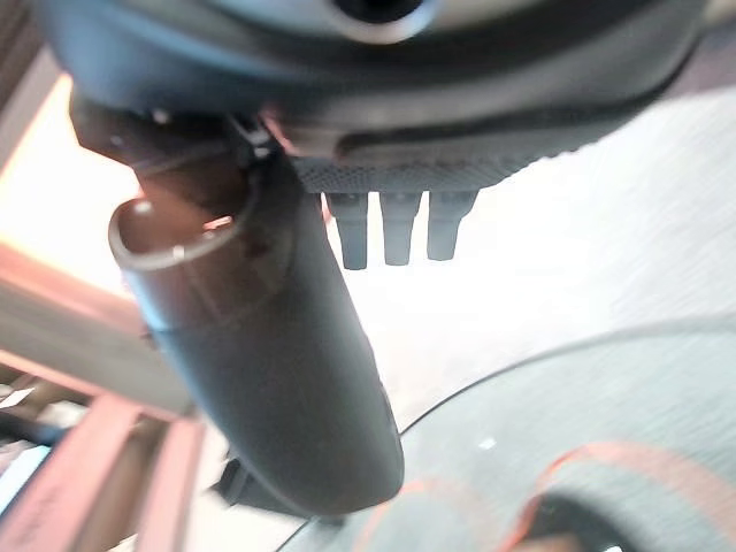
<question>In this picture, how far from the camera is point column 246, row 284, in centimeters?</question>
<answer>Point column 246, row 284 sits about 5.7 centimeters away.</answer>
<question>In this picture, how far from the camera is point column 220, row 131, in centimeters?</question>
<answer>Point column 220, row 131 sits about 5.3 centimeters away.</answer>
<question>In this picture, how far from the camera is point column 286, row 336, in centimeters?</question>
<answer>Point column 286, row 336 sits about 6.3 centimeters away.</answer>
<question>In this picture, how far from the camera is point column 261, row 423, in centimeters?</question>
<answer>Point column 261, row 423 sits about 7.1 centimeters away.</answer>
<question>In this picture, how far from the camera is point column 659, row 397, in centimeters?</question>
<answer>Point column 659, row 397 sits about 17.0 centimeters away.</answer>
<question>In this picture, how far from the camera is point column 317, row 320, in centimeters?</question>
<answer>Point column 317, row 320 sits about 6.6 centimeters away.</answer>
